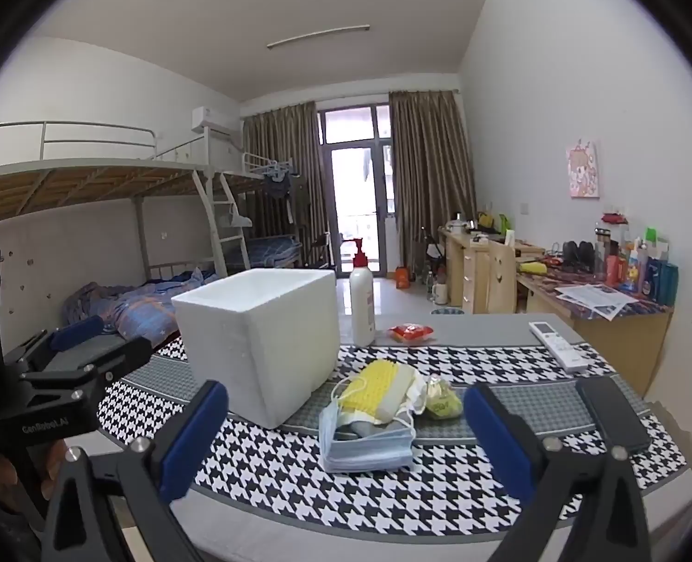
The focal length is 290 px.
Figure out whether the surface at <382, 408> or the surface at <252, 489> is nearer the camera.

the surface at <252, 489>

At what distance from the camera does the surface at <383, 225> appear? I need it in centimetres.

405.1 centimeters

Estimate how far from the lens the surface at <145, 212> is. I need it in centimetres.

231.2 centimeters

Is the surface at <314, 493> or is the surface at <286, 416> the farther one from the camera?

the surface at <286, 416>

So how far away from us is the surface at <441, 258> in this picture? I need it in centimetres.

313.3 centimeters

